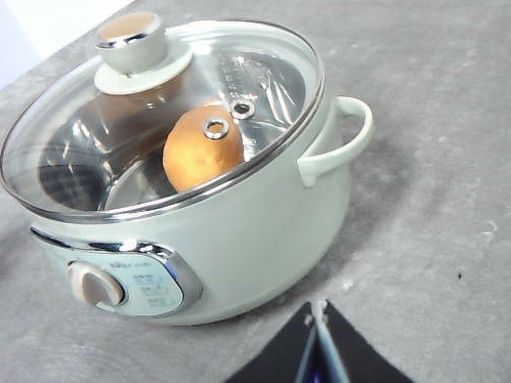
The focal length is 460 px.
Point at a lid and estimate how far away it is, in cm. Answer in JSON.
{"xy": [80, 159], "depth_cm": 39.3}
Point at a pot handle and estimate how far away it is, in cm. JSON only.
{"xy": [312, 166], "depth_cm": 29.4}
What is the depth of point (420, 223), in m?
0.398
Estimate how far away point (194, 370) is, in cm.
34.3
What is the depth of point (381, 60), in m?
0.591
